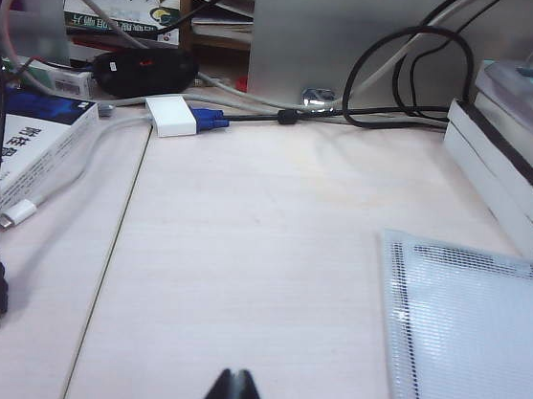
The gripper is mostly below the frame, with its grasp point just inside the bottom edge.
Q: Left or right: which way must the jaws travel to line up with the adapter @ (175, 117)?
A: Horizontally, the adapter @ (175, 117) is offset from the gripper to the left.
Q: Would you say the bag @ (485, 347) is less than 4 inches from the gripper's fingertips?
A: no
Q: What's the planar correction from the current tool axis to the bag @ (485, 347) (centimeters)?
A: The alignment correction needed for the bag @ (485, 347) in the end effector's frame is 13.6 centimeters to the right and 12.6 centimeters down.
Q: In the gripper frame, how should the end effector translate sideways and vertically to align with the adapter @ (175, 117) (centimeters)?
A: The in-plane displacement from the gripper axis to the adapter @ (175, 117) amounts to 9.6 centimeters to the left and 4.8 centimeters down.
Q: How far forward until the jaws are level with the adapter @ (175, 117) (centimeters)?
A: The forward distance from the fingertips along the tool axis to the adapter @ (175, 117) is 35.6 centimeters.
